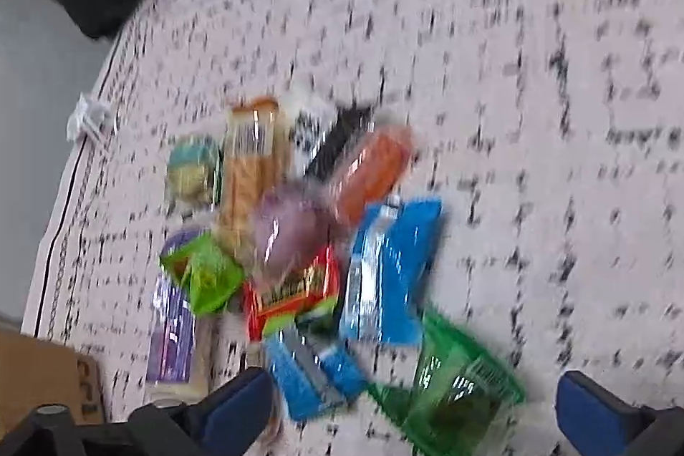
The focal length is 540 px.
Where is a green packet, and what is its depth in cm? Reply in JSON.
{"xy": [455, 406], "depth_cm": 19.0}
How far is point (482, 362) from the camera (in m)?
0.19
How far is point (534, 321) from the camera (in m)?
0.21
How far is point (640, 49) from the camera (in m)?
0.23
